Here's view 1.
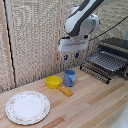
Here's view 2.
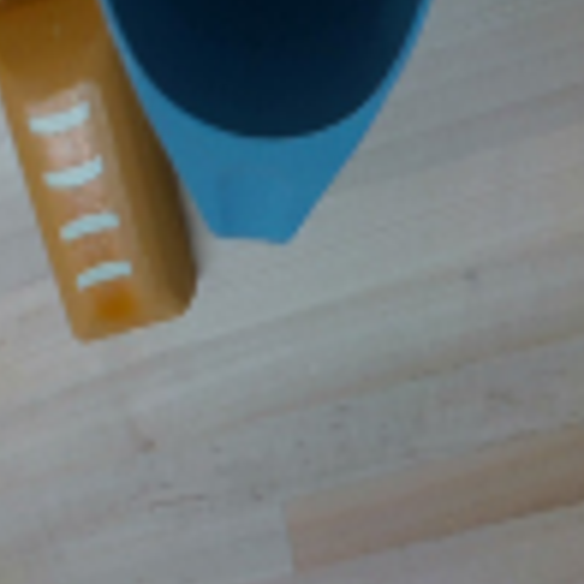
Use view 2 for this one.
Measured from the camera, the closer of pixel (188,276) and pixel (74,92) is pixel (74,92).
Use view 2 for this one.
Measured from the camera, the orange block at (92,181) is 256 millimeters away.
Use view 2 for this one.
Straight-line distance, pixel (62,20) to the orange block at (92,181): 41 millimeters.
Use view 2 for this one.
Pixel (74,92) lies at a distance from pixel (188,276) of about 69 millimeters.
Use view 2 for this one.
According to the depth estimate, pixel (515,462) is 335 millimeters from the camera.
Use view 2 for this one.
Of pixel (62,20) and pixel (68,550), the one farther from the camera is pixel (68,550).
